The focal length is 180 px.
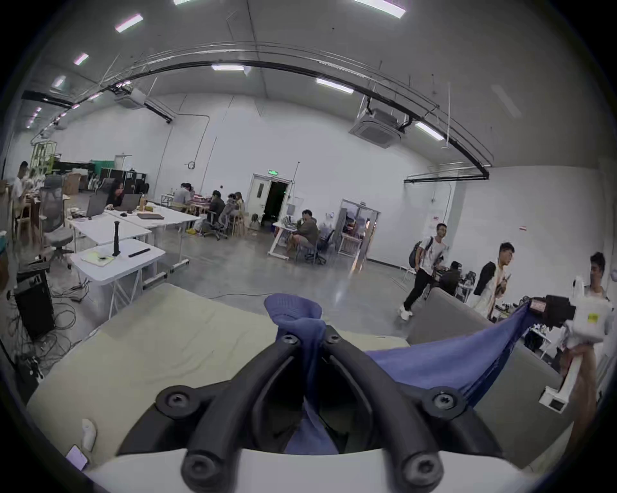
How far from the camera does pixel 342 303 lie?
2.903m

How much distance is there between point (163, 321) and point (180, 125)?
8.570m

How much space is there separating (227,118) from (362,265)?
7.699m

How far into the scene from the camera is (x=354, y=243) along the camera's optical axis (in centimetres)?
730.1

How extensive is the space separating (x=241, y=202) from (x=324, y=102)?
4676 mm

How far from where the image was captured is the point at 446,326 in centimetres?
91.5

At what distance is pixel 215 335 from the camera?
0.831 m

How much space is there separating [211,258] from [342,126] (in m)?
6.586

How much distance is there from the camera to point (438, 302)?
1.069m

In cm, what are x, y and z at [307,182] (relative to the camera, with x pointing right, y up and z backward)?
(-4.3, 239.6, -650.7)

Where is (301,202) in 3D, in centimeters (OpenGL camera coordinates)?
(-28.1, 165.8, -663.9)

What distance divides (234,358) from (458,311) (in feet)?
4.343

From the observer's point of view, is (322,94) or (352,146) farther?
(352,146)

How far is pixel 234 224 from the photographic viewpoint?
503.5 cm

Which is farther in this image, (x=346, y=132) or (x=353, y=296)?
(x=346, y=132)

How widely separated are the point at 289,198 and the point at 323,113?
3756 mm

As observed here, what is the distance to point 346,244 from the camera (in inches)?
287.26

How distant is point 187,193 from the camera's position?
367.9cm

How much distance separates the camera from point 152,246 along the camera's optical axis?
100.3 cm

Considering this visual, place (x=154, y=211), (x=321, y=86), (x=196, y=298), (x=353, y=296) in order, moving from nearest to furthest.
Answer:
(x=196, y=298) → (x=154, y=211) → (x=353, y=296) → (x=321, y=86)

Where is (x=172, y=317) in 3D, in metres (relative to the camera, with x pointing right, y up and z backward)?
(-0.778, -0.402, -0.809)

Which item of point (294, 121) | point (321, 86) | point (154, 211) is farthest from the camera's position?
point (294, 121)

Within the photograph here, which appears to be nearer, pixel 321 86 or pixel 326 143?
pixel 321 86
